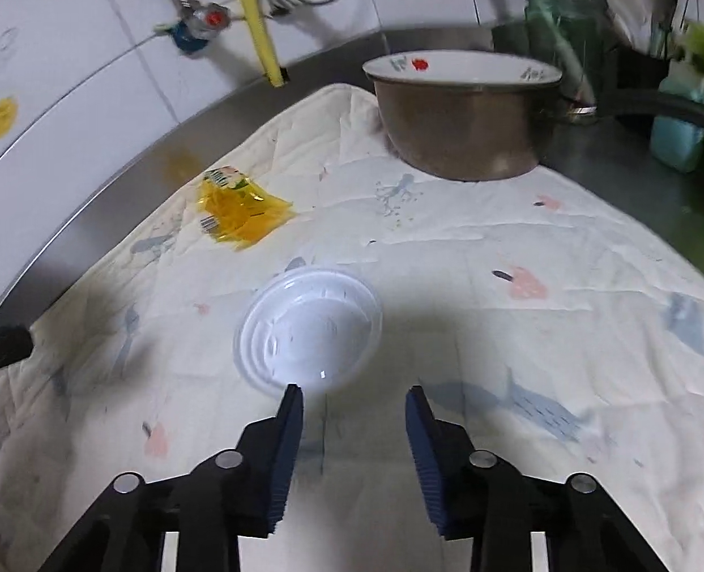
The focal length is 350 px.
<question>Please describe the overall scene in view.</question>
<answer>A two-fingered black gripper is positioned over a pale quilted cloth printed with faded shapes. A round white plastic item, a crumpled yellow-orange wrapper and a metal pot rest on the cloth. White wall tiles and part of a tap or valve fitting are visible behind them.</answer>
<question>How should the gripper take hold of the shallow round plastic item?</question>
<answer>Gently, by its rim.</answer>
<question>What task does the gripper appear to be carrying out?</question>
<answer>It appears to be approaching the round white plastic item, possibly to pick it up.</answer>
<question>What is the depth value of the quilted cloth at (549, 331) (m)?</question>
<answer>0.176</answer>
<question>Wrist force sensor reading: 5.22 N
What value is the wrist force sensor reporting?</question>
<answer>5.22 N</answer>
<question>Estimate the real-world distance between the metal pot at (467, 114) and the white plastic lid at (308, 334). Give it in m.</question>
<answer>0.199</answer>
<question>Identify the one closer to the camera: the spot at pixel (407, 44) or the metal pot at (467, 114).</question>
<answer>metal pot at (467, 114)</answer>
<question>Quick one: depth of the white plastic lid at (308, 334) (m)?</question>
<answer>0.224</answer>
